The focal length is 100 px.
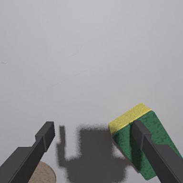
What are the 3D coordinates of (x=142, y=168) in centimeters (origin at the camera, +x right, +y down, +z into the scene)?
(8.1, 12.3, 16.3)

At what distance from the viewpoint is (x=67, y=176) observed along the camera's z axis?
0.216 metres

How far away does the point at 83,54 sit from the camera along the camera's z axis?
0.157 m

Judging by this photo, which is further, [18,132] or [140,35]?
[18,132]

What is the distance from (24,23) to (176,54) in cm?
22.5

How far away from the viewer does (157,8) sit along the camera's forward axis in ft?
0.462

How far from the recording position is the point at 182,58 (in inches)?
6.16

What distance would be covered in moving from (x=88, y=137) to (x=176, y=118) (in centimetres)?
16.1

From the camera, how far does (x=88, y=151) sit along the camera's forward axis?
0.200m

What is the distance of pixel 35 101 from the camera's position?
175 millimetres

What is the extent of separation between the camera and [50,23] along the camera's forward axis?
147mm

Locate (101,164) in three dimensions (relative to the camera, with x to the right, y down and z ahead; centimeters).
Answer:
(2.0, 14.5, 20.8)

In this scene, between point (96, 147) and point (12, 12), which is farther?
point (96, 147)

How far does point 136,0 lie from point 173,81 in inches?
5.20

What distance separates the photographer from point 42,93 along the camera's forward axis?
172 mm

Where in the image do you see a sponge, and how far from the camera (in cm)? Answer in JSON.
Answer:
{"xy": [129, 144], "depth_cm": 15.2}

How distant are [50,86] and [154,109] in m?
0.180
